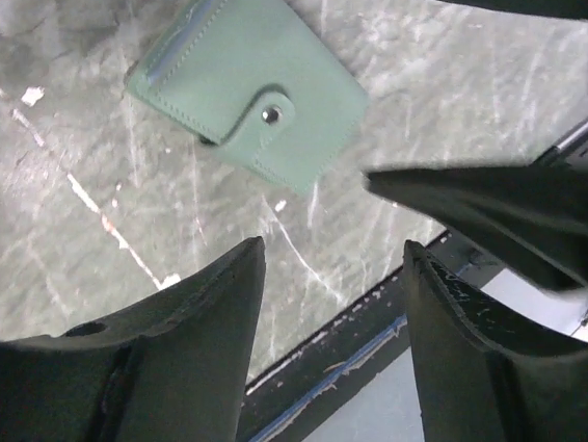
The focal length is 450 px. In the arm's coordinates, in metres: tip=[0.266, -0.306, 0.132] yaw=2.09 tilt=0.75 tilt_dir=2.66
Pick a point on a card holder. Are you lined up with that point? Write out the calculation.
Card holder: pixel (237, 73)
Spot straight below the gripper: (215, 151)
Error right in the picture ≈ 0.015 m
Error up in the picture ≈ 0.035 m
Picture right, in the arm's axes = (cos(yaw), sin(yaw)) = (cos(2.09), sin(2.09)) = (-0.496, 0.868)
Picture up, in the arm's axes = (-sin(yaw), cos(yaw)) = (-0.868, -0.496)
Move = error right · picture right + error up · picture up = 0.015 · (-0.496, 0.868) + 0.035 · (-0.868, -0.496) = (-0.038, -0.004) m
New position = tip + move = (0.266, -0.306) + (-0.038, -0.004) = (0.228, -0.310) m
Length of the move = √((-0.038)² + (-0.004)²) = 0.038 m
Lined up (within 0.02 m)? 0.038 ≥ 0.02, so no
